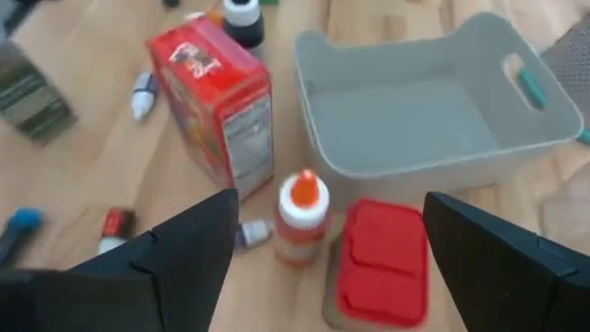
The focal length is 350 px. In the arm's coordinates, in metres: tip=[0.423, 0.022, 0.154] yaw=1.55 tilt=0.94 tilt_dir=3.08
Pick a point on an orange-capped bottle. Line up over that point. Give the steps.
Orange-capped bottle: pixel (302, 216)
Spot straight below the gripper: (307, 295)
Error right in the image ≈ -0.007 m
Error up in the image ≈ 0.023 m
Image right, in the arm's axes = (cos(yaw), sin(yaw)) = (cos(1.55), sin(1.55)) = (0.021, 1.000)
Image up, in the arm's axes = (-sin(yaw), cos(yaw)) = (-1.000, 0.021)
Move = error right × image right + error up × image up = -0.007 × (0.021, 1.000) + 0.023 × (-1.000, 0.021) = (-0.023, -0.007) m
New position = tip + move = (0.423, 0.022) + (-0.023, -0.007) = (0.400, 0.015) m
Distance to move = √((-0.023)² + (-0.007)²) = 0.024 m
Lined up before moving (within 0.02 m)? 0.024 ≥ 0.02, so no
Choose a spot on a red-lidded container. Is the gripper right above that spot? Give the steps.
Red-lidded container: pixel (377, 272)
Spot straight below the gripper: (307, 295)
Error right in the image ≈ 0.032 m
Error up in the image ≈ -0.002 m
Image right, in the arm's axes = (cos(yaw), sin(yaw)) = (cos(1.55), sin(1.55)) = (0.021, 1.000)
Image up, in the arm's axes = (-sin(yaw), cos(yaw)) = (-1.000, 0.021)
Move = error right × image right + error up × image up = 0.032 × (0.021, 1.000) + (-0.002) × (-1.000, 0.021) = (0.003, 0.032) m
New position = tip + move = (0.423, 0.022) + (0.003, 0.032) = (0.426, 0.054) m
Distance to move = √(0.003² + 0.032²) = 0.032 m
Lined up (within 0.02 m)? 0.032 ≥ 0.02, so no
